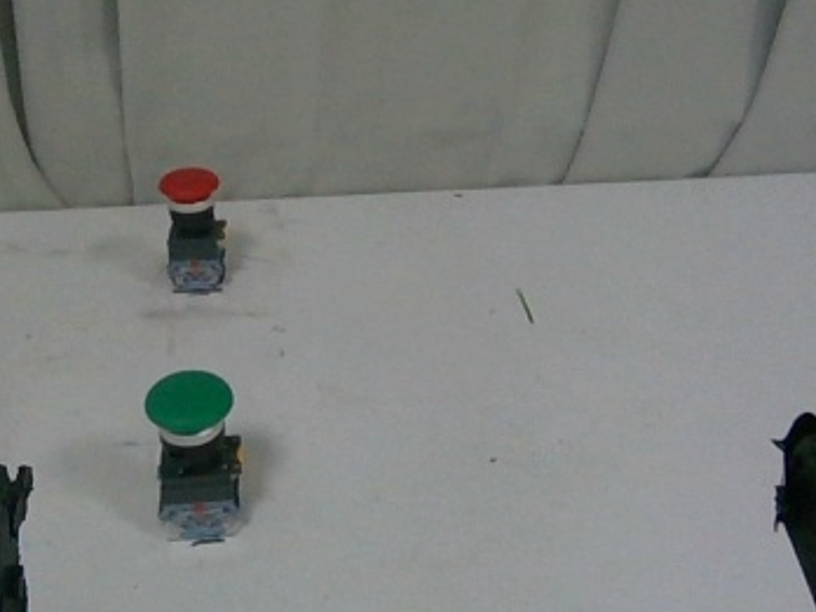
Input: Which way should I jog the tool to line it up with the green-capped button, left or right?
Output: left
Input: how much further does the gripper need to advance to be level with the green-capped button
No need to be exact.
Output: about 24 centimeters
